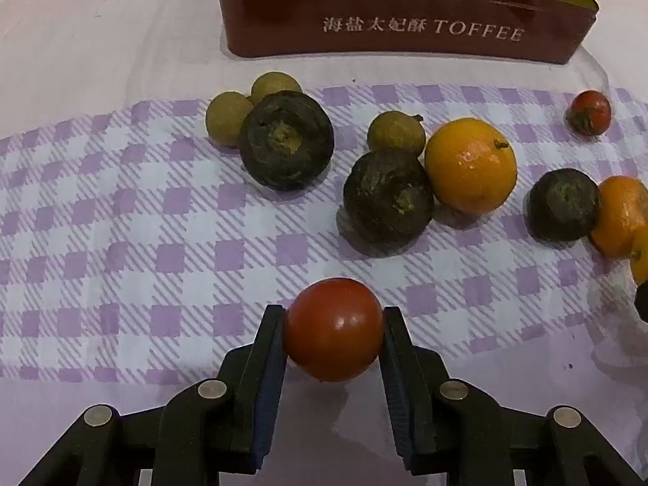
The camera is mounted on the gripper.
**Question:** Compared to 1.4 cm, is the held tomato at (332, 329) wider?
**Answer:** Yes

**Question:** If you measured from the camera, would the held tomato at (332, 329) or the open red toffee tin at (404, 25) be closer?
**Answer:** held tomato

